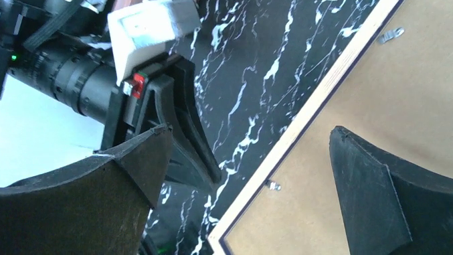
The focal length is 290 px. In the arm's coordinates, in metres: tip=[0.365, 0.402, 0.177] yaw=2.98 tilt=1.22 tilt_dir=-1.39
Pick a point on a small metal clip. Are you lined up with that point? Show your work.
Small metal clip: pixel (393, 33)
Spot straight below the gripper: (367, 142)
Gap right in the image: about 0.034 m
Gap up in the image: about 0.093 m
Image right, in the arm's axes = (cos(yaw), sin(yaw)) = (cos(2.98), sin(2.98)) = (-0.987, 0.161)
Image up, in the arm's axes = (-sin(yaw), cos(yaw)) = (-0.161, -0.987)
Move = gap right * image right + gap up * image up = 0.034 * (-0.987, 0.161) + 0.093 * (-0.161, -0.987) = (-0.049, -0.086) m
Target = tip + move = (0.365, 0.402) + (-0.049, -0.086) = (0.316, 0.316) m
Distance to move = sqrt((-0.049)^2 + (-0.086)^2) = 0.099 m
Lined up (within 0.02 m)? 0.099 >= 0.02, so no
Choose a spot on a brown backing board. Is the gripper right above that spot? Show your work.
Brown backing board: pixel (439, 96)
Spot straight below the gripper: (367, 142)
Gap right in the image: about 0.061 m
Gap up in the image: about 0.033 m
Image right, in the arm's axes = (cos(yaw), sin(yaw)) = (cos(2.98), sin(2.98)) = (-0.987, 0.161)
Image up, in the arm's axes = (-sin(yaw), cos(yaw)) = (-0.161, -0.987)
Move = gap right * image right + gap up * image up = 0.061 * (-0.987, 0.161) + 0.033 * (-0.161, -0.987) = (-0.066, -0.023) m
Target = tip + move = (0.365, 0.402) + (-0.066, -0.023) = (0.299, 0.379) m
Distance to move = sqrt((-0.066)^2 + (-0.023)^2) = 0.070 m
Lined up (within 0.02 m)? 0.070 >= 0.02, so no
